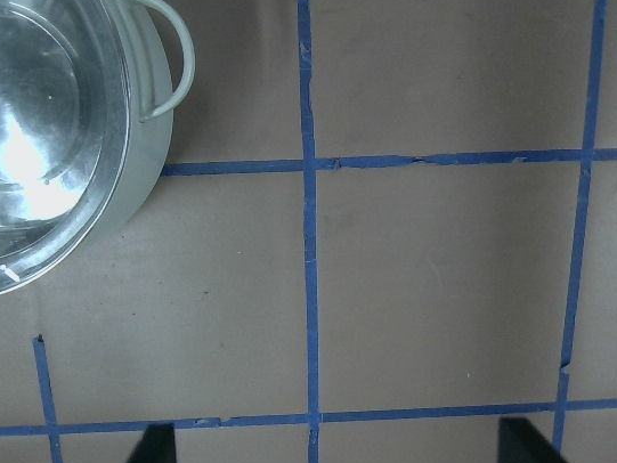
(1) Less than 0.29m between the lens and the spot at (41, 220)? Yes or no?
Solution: No
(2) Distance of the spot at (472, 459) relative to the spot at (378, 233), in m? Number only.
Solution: 0.247
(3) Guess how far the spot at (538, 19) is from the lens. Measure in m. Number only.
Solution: 0.430
